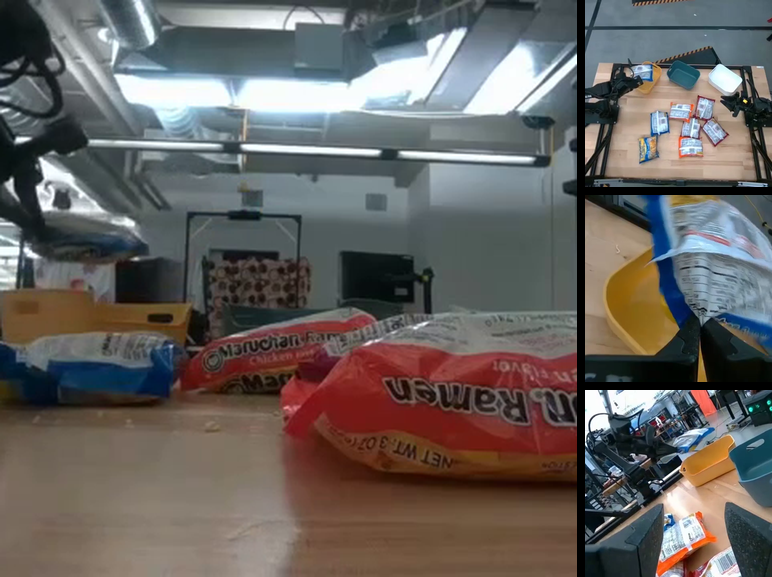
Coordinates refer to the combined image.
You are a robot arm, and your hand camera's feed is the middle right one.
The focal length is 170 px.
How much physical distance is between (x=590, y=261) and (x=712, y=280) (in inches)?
7.37

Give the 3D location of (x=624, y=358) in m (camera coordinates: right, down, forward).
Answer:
(-0.011, 0.015, 0.035)

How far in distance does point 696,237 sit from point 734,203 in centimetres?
254.8

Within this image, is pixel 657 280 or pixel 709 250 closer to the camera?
pixel 709 250

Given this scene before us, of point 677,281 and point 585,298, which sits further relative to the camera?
point 585,298

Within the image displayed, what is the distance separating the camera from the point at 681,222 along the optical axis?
113 millimetres

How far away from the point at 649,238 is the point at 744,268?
0.696ft

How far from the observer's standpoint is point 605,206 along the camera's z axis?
26.1 cm

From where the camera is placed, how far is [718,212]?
121 mm

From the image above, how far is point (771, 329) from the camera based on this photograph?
11.6cm

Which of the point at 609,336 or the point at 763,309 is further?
the point at 609,336

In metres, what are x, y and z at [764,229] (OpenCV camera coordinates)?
(1.247, -0.851, 2.424)

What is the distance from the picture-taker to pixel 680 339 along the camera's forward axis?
70 millimetres

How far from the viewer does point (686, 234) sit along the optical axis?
0.11m

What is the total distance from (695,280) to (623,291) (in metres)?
0.15

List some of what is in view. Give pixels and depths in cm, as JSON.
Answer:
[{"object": "blue packet", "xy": [723, 273], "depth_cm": 10.6}]

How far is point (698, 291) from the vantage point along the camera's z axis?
3.95 inches

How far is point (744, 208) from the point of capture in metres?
2.35
